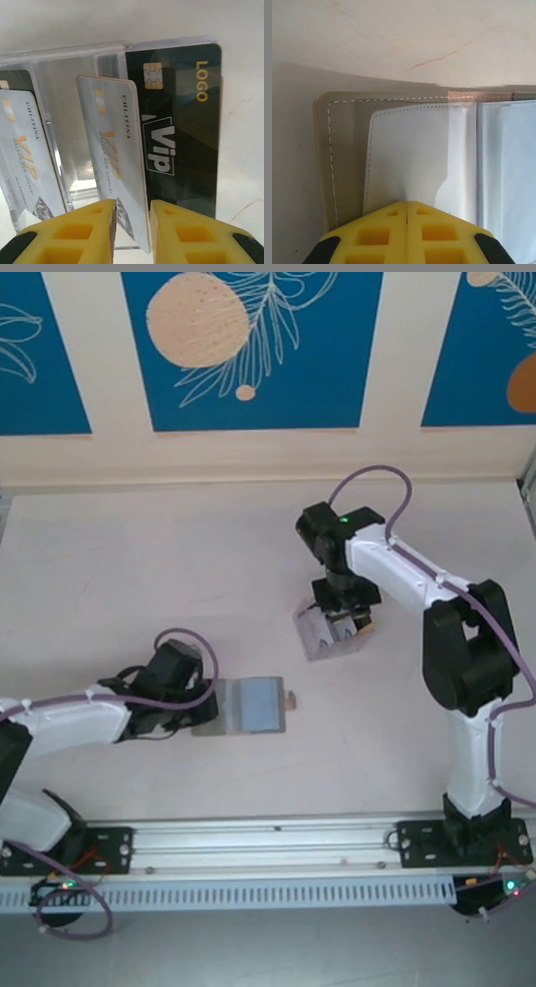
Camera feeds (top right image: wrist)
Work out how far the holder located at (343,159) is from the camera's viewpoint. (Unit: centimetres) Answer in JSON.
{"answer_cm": 8.1}
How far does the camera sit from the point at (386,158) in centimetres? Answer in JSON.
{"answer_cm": 8.9}
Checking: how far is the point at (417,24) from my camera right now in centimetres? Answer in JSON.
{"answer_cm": 9.1}
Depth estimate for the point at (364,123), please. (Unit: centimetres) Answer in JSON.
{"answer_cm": 8.3}
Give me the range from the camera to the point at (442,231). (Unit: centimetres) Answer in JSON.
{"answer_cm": 7.1}
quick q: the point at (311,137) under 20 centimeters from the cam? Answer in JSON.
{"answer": true}
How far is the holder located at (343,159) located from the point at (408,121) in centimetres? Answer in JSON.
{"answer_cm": 3.1}
